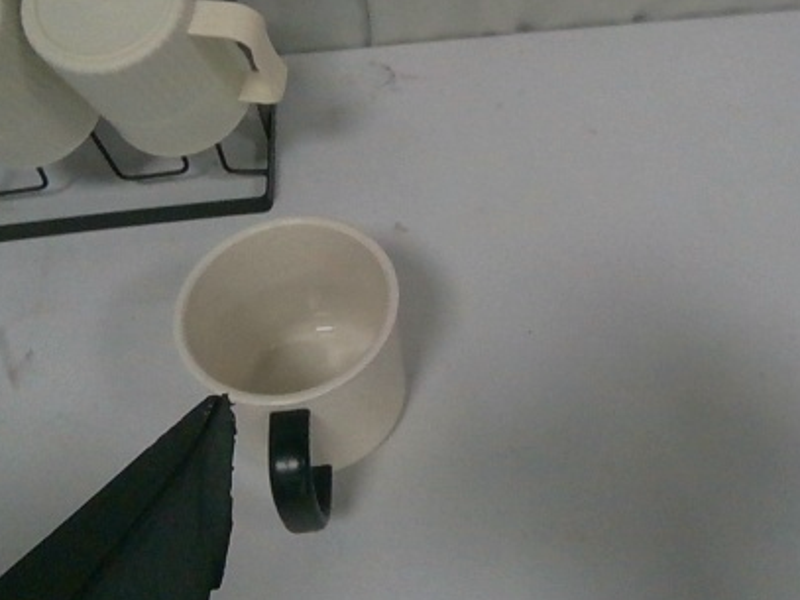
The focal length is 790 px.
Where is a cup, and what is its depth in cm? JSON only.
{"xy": [285, 317], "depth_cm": 40.2}
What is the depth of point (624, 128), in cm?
50.0
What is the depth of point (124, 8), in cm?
33.3
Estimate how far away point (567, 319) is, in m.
0.41
